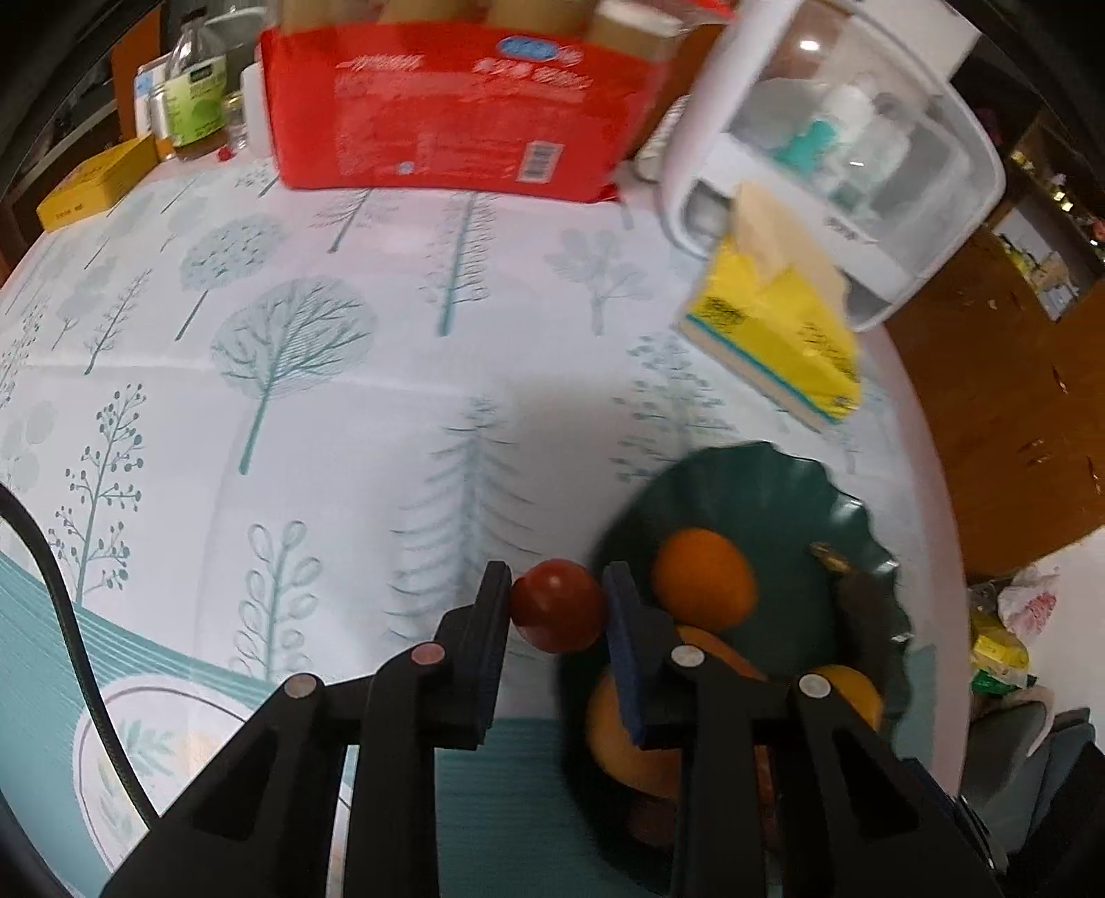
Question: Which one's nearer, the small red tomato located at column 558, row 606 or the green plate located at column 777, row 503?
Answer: small red tomato

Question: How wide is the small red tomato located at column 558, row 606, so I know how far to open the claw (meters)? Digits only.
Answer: 0.025

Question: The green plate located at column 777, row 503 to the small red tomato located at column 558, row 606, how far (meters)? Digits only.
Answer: 0.164

